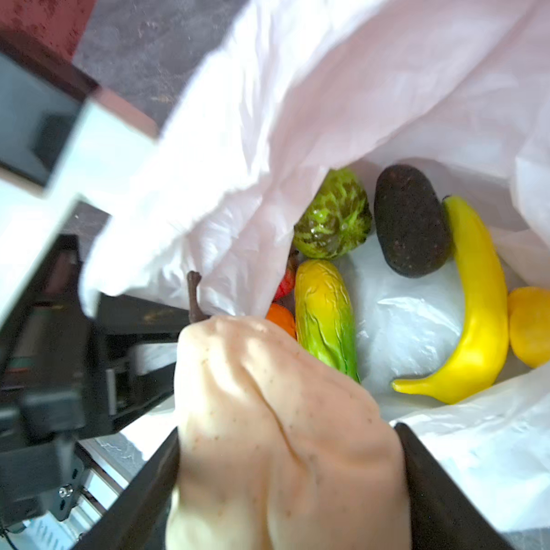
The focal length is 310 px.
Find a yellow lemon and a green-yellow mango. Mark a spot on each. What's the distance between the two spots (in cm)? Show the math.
Yellow lemon: pixel (549, 323), depth ≈ 20.3 cm
Green-yellow mango: pixel (325, 315), depth ≈ 24.6 cm
Offset across the image ≈ 14.2 cm
Depth offset = 24.6 − 20.3 = 4.3 cm
Straight-line distance = √(offset across the image² + depth offset²) = √(14.2² + 4.3²) = 14.8 cm
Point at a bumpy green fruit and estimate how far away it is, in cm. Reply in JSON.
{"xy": [332, 214], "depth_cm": 24.6}
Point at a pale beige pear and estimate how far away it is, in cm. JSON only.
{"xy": [279, 376], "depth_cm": 8.3}
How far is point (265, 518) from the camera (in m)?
0.07
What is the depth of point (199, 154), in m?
0.09
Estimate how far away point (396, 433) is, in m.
0.09
